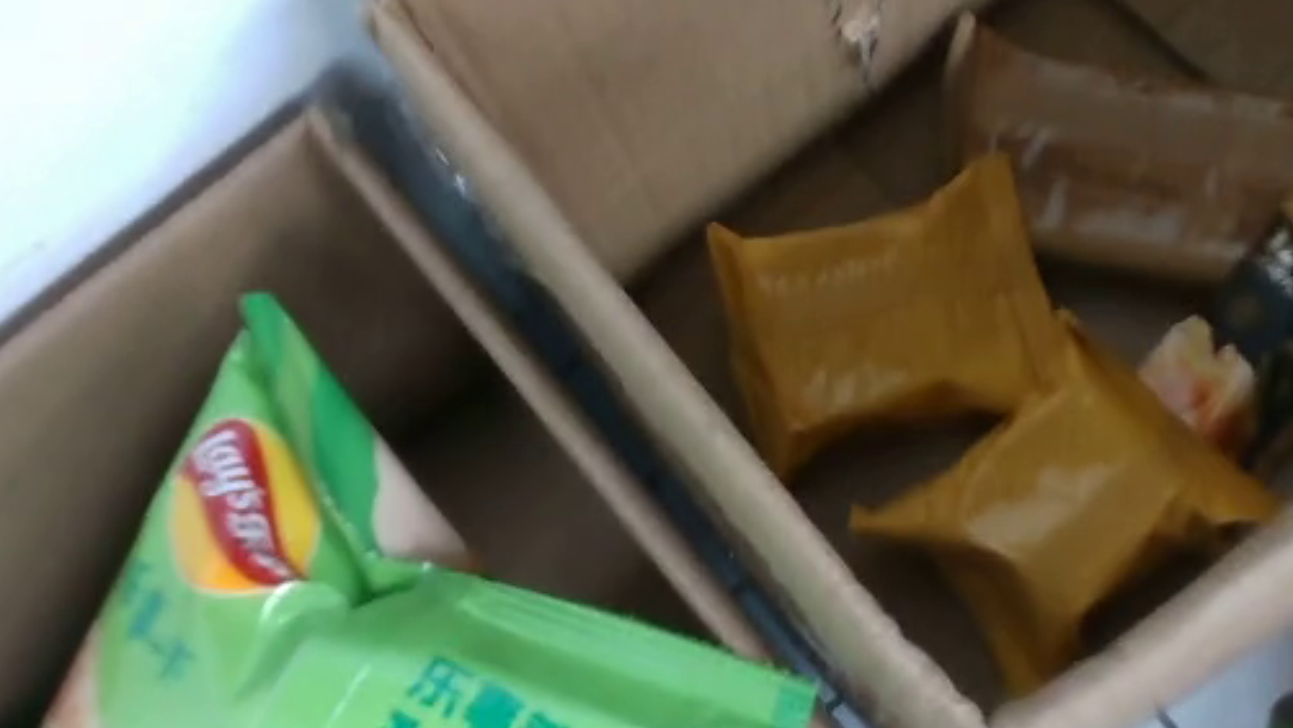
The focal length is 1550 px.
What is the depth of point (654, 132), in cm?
35.7
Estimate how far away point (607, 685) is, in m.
0.261
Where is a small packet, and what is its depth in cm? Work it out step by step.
Position in the image: (902, 316)
Opposite edges: (735, 355), (1035, 269)
Apparent size = sqrt((1035 - 735)^2 + (355 - 269)^2) = 312 px
Physical size ≈ 7.7 cm
Depth = focal length * physical size / apparent size = 1550 * 7.7 / 312 = 38.3 cm
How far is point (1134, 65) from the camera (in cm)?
42.1
